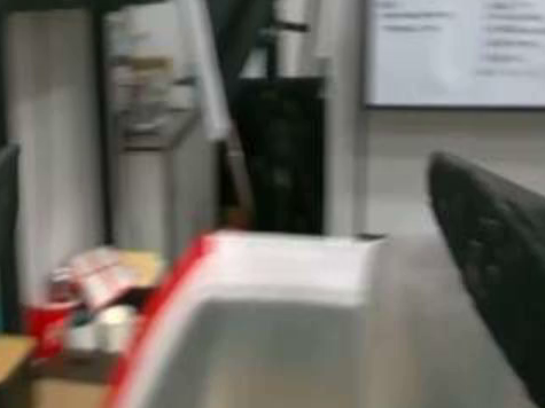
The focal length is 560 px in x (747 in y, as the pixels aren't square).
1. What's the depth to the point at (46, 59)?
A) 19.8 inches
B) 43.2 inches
B
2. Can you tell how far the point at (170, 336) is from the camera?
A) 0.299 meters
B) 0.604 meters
A
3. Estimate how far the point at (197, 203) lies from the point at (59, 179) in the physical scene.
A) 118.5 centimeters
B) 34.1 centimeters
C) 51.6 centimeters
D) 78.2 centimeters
A
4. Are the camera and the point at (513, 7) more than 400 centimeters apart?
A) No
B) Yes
A
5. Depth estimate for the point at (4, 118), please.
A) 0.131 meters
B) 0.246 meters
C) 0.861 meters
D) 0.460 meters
C
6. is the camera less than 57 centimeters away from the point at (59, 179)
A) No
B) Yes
A
